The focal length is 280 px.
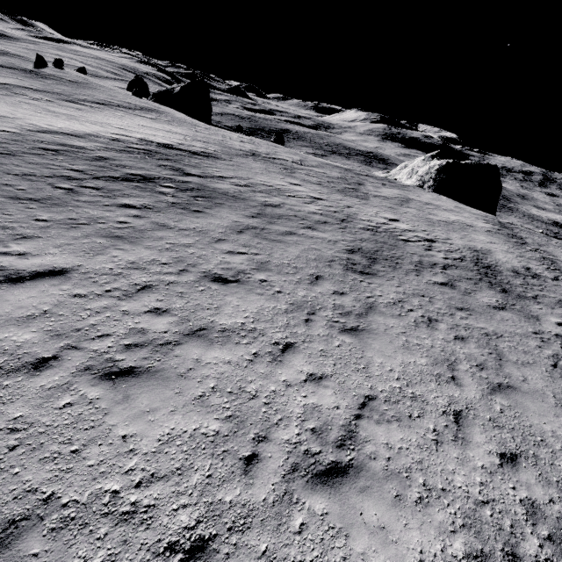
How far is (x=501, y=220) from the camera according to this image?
3025 cm

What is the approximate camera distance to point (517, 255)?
19.4 meters

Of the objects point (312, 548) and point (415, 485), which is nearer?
point (312, 548)

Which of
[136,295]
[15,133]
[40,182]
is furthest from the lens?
[15,133]

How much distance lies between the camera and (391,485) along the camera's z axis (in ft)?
15.5

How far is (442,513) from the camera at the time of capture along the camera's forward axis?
14.9ft

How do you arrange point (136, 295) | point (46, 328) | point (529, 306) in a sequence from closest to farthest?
point (46, 328) → point (136, 295) → point (529, 306)

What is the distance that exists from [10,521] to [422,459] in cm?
619

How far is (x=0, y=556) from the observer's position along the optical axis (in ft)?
10.2

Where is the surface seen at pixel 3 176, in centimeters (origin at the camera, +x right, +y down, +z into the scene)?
(-1100, -417, 1116)

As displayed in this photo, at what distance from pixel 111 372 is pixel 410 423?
6061 millimetres

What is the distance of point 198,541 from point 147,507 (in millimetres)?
798

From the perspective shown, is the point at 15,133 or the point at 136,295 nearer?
the point at 136,295

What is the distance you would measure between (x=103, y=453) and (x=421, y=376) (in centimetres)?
692

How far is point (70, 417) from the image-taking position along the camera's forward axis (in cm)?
446

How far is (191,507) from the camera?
386 cm

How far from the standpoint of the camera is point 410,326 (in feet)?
29.9

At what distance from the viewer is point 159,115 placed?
34812 millimetres

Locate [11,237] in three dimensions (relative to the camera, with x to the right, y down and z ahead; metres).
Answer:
(-7.71, -1.25, 8.05)

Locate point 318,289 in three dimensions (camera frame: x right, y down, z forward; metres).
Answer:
(1.29, 0.29, 9.71)

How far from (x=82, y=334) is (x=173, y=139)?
24.4 meters

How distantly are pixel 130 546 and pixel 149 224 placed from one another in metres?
9.65

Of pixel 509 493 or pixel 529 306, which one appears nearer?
pixel 509 493
